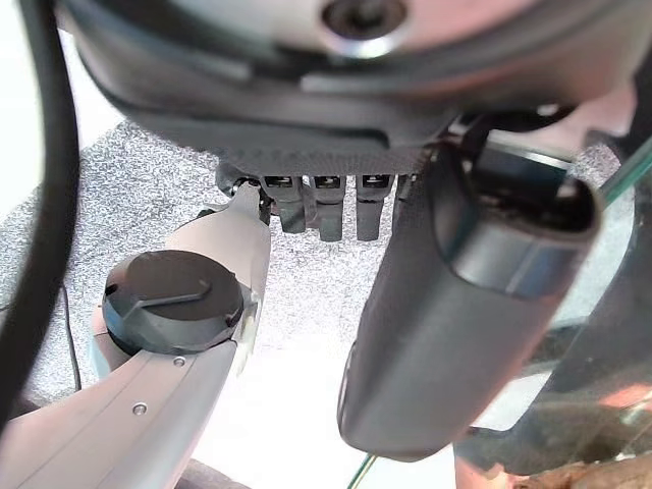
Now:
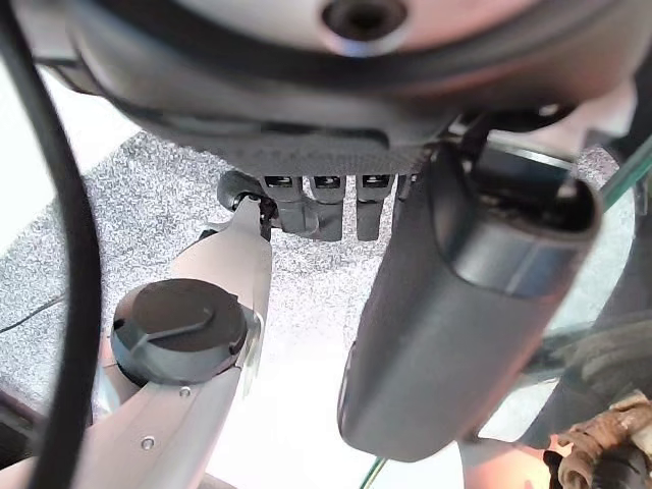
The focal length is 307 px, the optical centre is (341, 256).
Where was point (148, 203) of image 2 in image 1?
[144, 186]
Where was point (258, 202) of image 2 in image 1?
[257, 188]
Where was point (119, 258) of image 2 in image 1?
[113, 242]
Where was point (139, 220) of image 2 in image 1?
[134, 204]
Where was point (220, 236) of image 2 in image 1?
[218, 216]
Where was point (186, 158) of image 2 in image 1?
hidden
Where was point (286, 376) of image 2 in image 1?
[280, 367]
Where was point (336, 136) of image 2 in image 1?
on the gripper
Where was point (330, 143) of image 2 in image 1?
on the gripper
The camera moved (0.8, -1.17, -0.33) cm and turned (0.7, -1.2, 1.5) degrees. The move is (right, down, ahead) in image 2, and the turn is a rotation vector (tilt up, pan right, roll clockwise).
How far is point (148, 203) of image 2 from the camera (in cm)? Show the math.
Same point in image 1: (144, 186)
Lens distortion: small
Without the rotation = (144, 186) rotated by (-0.7, 1.2, -1.5) degrees = (152, 196)
Disparity in y = 196 - 203 = -7 px, too small to triangulate
Estimated depth ≈ 55.6 cm
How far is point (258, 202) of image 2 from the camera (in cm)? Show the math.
Same point in image 1: (257, 188)
Lens distortion: small
Without the rotation = (257, 188) rotated by (-0.7, 1.2, -1.5) degrees = (262, 194)
Disparity in y = 194 - 202 = -8 px, too small to triangulate
Estimated depth ≈ 48.5 cm
